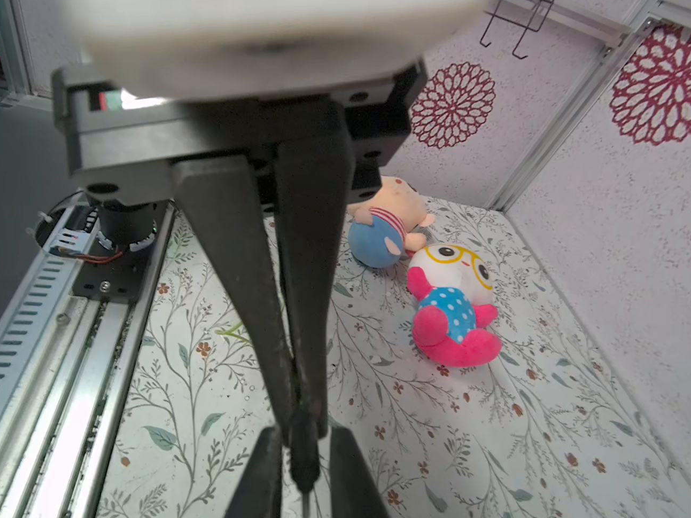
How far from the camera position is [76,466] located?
0.947ft

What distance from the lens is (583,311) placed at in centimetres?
72.7

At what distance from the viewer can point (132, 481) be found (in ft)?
0.98

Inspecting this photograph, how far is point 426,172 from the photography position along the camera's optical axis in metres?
0.83

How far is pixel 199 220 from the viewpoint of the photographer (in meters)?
0.09

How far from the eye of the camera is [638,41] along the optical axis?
700 mm

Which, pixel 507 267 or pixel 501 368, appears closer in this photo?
pixel 501 368

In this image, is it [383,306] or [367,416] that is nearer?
[367,416]

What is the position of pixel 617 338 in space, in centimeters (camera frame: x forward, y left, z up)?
(68.1, -46.5, -12.7)

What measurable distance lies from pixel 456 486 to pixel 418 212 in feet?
1.18

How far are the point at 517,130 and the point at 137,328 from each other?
31.55 inches

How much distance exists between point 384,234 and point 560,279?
44.4 cm

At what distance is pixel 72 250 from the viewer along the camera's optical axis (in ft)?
1.35

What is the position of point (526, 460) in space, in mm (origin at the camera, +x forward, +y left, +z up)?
(466, -213, -225)

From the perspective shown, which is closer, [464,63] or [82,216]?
[82,216]

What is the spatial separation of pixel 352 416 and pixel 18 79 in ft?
2.46

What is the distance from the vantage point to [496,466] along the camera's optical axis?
17.55 inches
